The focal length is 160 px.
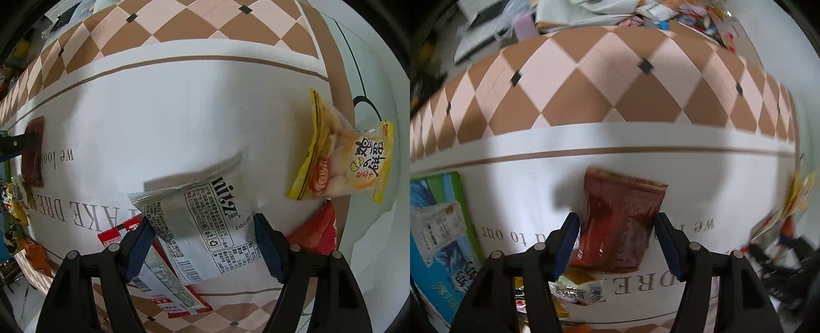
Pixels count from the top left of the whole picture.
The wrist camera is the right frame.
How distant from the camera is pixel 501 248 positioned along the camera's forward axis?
0.119 meters

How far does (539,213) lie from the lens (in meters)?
0.118

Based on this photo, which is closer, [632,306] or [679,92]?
[679,92]

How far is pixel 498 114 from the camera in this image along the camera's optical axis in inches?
4.10

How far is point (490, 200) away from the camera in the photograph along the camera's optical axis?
0.371 feet

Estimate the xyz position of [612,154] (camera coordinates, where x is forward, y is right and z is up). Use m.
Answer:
(0.118, -0.003, 0.015)

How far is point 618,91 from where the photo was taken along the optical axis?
112mm

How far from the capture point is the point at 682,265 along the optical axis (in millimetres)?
63

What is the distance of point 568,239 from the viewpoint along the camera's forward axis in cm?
9.0

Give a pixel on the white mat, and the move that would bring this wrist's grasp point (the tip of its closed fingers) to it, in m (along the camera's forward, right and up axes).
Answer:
[705, 184], offset (-0.002, 0.082, 0.025)

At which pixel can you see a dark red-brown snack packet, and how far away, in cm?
(619, 220), 11.1 cm

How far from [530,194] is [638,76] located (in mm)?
133

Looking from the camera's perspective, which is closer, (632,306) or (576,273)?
(576,273)

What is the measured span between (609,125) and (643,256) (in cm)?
11.9

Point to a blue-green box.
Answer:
(438, 243)

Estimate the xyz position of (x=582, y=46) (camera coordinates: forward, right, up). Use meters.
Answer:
(0.103, -0.030, 0.113)

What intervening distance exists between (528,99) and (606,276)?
0.177 metres

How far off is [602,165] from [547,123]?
5.5cm

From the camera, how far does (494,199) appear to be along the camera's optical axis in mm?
113
